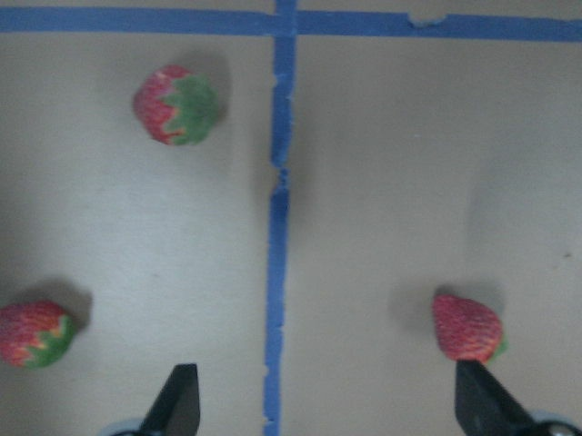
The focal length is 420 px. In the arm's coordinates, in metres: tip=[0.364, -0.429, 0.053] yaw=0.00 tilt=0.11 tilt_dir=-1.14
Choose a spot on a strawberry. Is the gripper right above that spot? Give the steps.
Strawberry: pixel (175, 104)
Where the gripper would land: (311, 307)
Error right in the picture: about -0.054 m
Error up in the picture: about 0.101 m
Picture right, in the arm's axes = (cos(yaw), sin(yaw)) = (cos(0.00), sin(0.00)) = (1.000, 0.000)
Picture up, in the arm's axes = (-sin(yaw), cos(yaw)) = (0.000, 1.000)
Move = error right * picture right + error up * picture up = -0.054 * (1.000, 0.000) + 0.101 * (0.000, 1.000) = (-0.054, 0.101) m
New position = tip + move = (0.364, -0.429) + (-0.054, 0.101) = (0.310, -0.328) m
Length of the move = sqrt((-0.054)^2 + 0.101^2) = 0.115 m
Lined up (within 0.02 m)? 0.115 >= 0.02, so no
